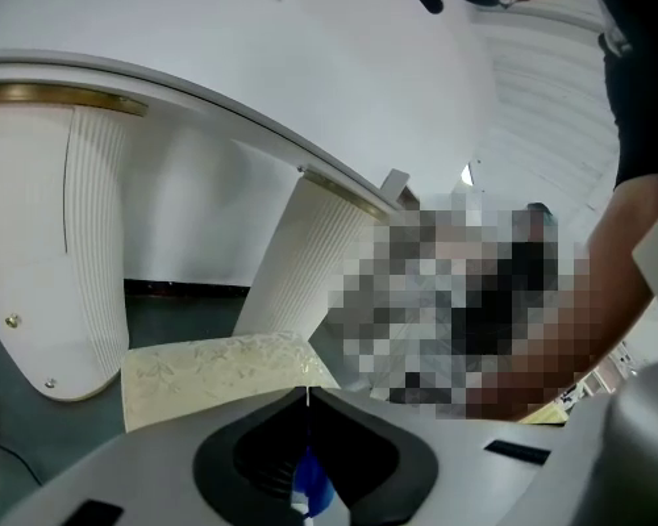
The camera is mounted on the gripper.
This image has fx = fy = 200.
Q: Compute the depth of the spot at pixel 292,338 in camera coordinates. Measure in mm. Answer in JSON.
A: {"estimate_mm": 381}
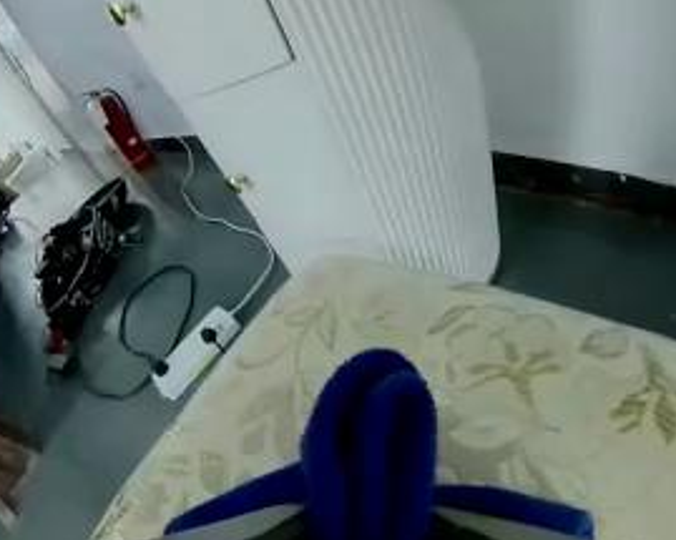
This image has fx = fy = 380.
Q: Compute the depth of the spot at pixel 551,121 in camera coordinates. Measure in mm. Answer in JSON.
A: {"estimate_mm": 648}
